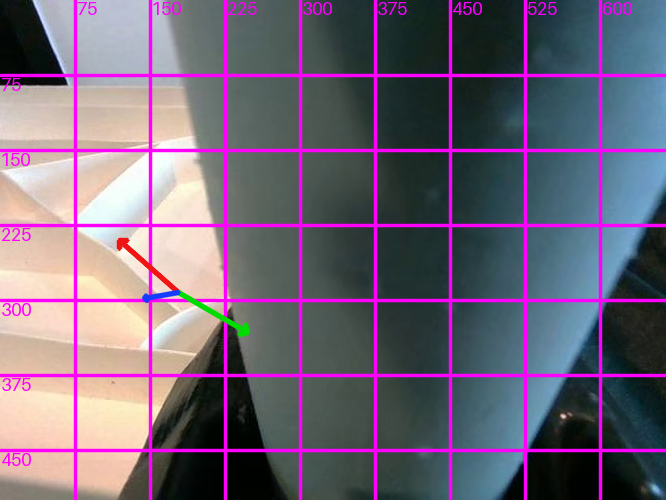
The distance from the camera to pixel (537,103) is 42 millimeters.
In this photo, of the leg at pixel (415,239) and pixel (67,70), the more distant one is pixel (67,70).
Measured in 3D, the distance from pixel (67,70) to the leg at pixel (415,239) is 508 millimeters.
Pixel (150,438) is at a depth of 60 millimeters.
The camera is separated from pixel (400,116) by 42 millimeters.
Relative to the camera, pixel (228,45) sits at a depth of 44 millimeters.
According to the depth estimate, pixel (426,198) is 45 millimeters from the camera.
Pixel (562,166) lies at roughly 46 millimeters from the camera.
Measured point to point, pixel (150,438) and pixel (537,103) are 66 millimeters apart.
